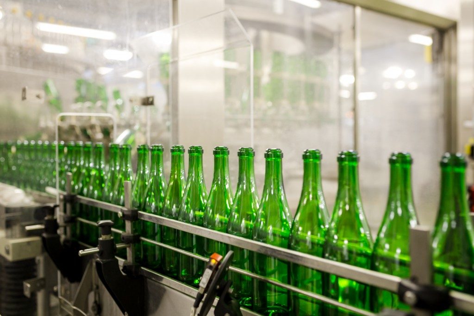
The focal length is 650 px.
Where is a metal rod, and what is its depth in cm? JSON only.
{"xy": [127, 222], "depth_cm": 135.9}
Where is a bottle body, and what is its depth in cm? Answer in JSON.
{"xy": [244, 226], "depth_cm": 122.9}
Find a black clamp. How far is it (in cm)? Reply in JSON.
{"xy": [424, 296], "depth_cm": 87.5}
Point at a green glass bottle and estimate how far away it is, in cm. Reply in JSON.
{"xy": [395, 232], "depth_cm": 100.8}
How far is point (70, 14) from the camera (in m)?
1.98
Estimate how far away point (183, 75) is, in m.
1.84
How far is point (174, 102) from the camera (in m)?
1.86
